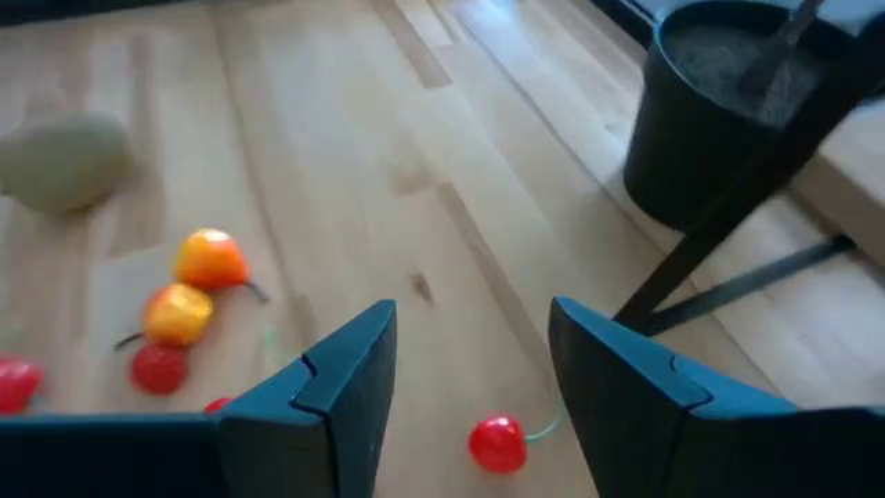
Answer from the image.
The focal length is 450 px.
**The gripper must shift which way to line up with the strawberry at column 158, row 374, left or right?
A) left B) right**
A) left

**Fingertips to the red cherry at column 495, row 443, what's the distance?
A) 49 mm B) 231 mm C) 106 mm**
C) 106 mm

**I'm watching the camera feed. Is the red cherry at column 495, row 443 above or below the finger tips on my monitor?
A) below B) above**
A) below

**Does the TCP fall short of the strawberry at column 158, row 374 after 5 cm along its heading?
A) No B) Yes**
B) Yes

